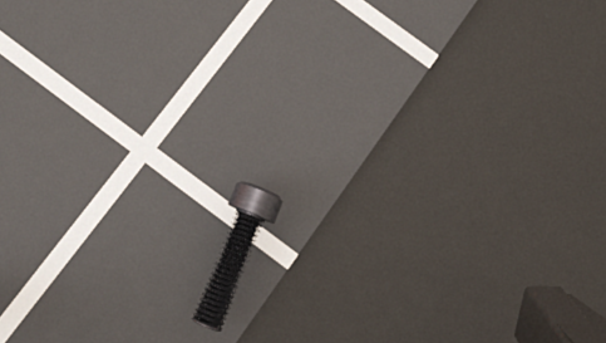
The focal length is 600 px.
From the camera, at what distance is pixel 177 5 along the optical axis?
0.117 m

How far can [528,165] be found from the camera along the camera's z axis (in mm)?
127

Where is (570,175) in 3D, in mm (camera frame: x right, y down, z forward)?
(53, 1, 129)

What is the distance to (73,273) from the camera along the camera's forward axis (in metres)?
0.108

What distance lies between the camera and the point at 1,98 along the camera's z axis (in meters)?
0.109

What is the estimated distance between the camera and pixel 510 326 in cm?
12.3

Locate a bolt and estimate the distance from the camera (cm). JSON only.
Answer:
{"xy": [233, 256], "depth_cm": 10.7}

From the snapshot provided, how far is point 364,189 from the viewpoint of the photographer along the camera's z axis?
0.397 ft

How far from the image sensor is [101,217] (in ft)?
0.360

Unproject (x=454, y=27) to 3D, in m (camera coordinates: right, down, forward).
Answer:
(0.031, -0.030, 0.126)

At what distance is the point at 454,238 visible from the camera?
12.3 cm
